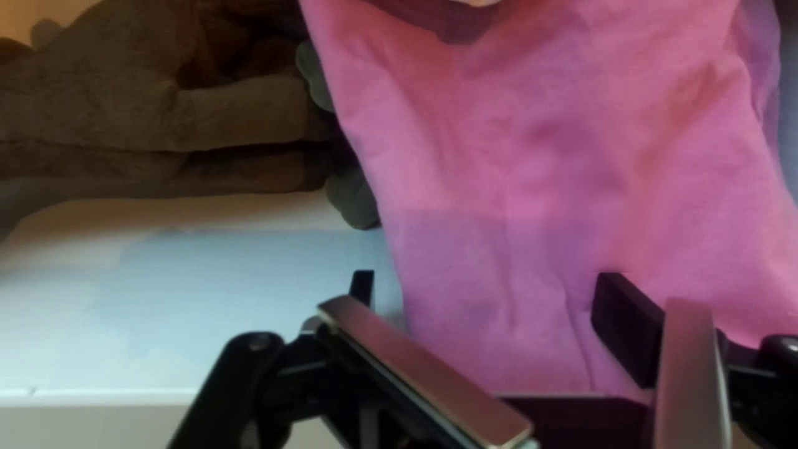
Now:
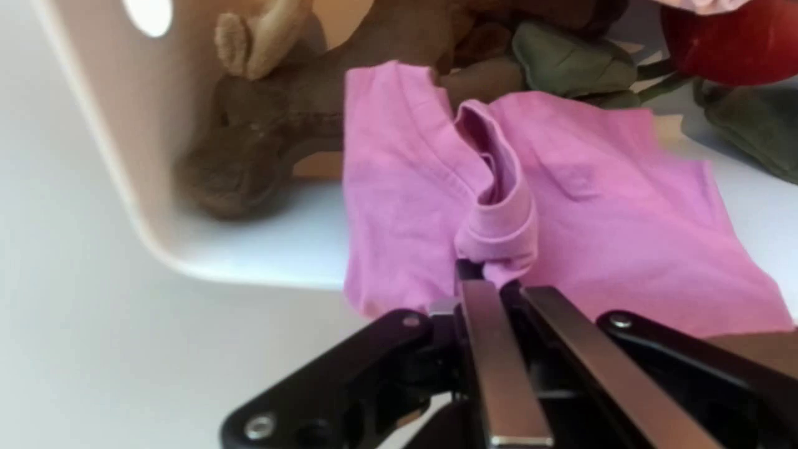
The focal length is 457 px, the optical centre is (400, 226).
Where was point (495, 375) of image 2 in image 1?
on the gripper
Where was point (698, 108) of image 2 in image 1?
hidden
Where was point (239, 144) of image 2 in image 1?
out of view
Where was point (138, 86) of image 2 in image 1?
out of view
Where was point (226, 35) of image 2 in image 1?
out of view
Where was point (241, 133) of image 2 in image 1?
out of view
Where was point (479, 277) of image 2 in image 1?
on the gripper
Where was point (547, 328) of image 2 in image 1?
on the gripper
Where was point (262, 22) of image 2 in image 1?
out of view
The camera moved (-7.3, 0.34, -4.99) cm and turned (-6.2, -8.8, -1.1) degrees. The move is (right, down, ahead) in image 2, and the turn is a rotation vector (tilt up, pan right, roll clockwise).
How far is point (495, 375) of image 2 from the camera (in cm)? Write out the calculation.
In image 1: it moves with the camera, so can't triangulate
Estimated depth ≈ 9.0 cm
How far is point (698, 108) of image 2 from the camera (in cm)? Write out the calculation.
In image 1: hidden, so can't triangulate
Estimated depth ≈ 28.1 cm
